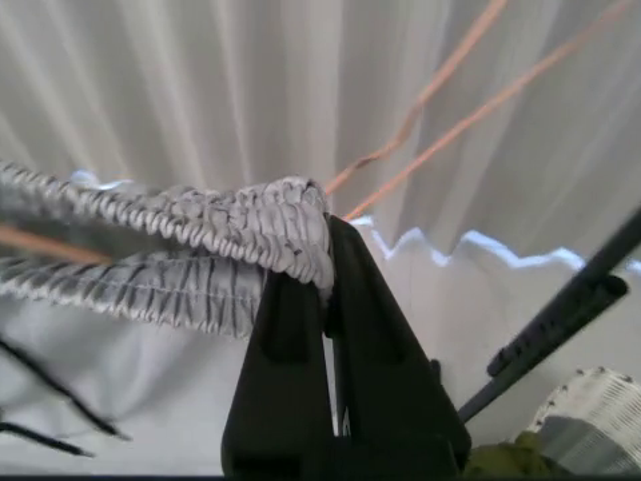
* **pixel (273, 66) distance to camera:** 982 mm
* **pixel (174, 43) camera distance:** 971 mm
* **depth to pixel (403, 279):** 1277 mm
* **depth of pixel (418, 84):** 947 mm
